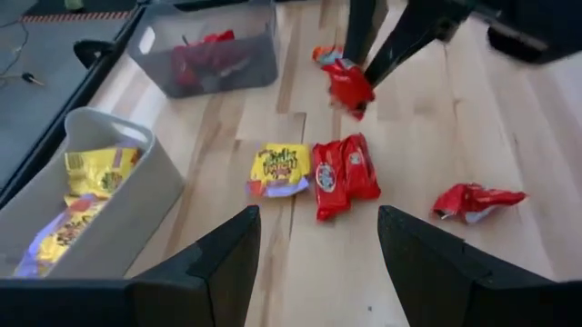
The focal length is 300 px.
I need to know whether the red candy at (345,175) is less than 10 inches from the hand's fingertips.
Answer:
Yes
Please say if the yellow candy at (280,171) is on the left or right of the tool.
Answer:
Left
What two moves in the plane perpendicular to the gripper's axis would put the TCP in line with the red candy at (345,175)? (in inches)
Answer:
1.7 inches to the right, then 2.3 inches down
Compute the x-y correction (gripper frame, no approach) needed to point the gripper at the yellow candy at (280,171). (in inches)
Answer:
1.0 inches to the left, then 2.3 inches down
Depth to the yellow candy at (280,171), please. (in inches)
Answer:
12.6 inches
